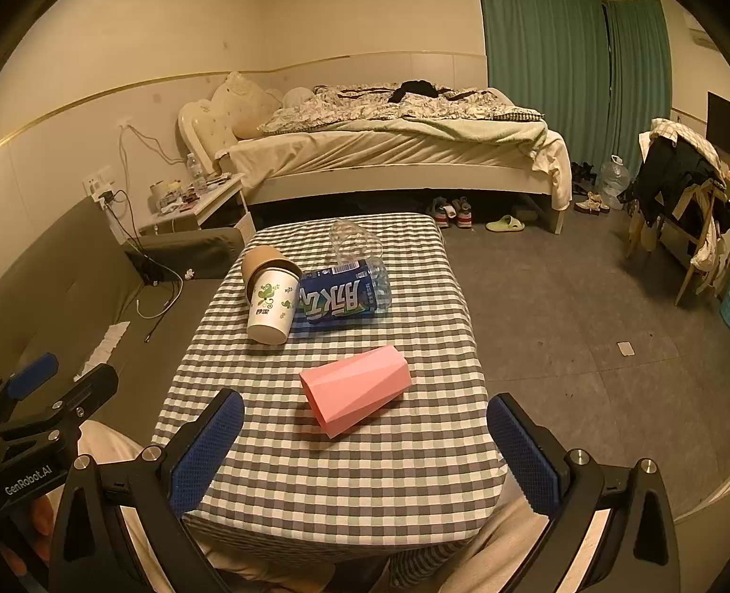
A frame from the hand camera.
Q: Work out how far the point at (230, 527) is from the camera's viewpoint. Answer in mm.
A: 193 mm
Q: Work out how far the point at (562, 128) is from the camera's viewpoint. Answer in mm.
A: 2204 mm
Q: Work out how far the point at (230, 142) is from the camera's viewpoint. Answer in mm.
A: 1524 mm
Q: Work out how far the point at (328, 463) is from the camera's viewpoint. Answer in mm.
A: 244 mm
